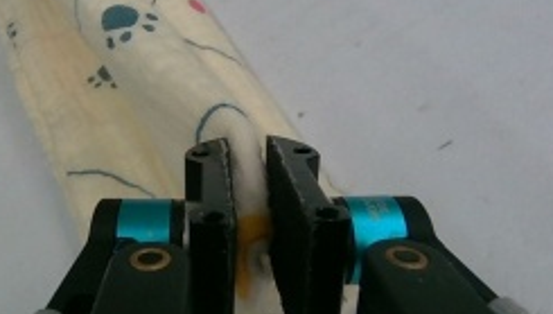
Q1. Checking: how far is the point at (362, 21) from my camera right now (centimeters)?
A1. 18.5 cm.

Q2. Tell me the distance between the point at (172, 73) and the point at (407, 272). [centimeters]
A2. 7.6 cm.

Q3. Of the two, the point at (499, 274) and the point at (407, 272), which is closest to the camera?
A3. The point at (407, 272).

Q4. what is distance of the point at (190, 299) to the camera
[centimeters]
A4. 6.6 cm.

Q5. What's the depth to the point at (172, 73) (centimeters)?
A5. 11.9 cm.

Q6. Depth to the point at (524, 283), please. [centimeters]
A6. 13.0 cm.

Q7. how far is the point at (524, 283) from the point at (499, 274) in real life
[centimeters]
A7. 0.5 cm.

